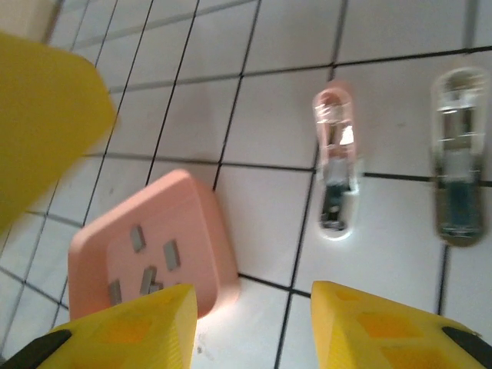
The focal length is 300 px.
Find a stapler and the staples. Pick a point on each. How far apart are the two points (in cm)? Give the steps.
Stapler: at (334, 165), depth ≈ 22.5 cm
Staples: at (150, 267), depth ≈ 31.8 cm
Gap across the image ≈ 19.5 cm
Depth gap = 31.8 − 22.5 = 9.3 cm
Straight-line distance = √(gap across the image² + depth gap²) = √(19.5² + 9.3²) = 21.6 cm
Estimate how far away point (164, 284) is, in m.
0.306
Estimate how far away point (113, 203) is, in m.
0.381
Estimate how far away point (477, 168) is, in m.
0.184
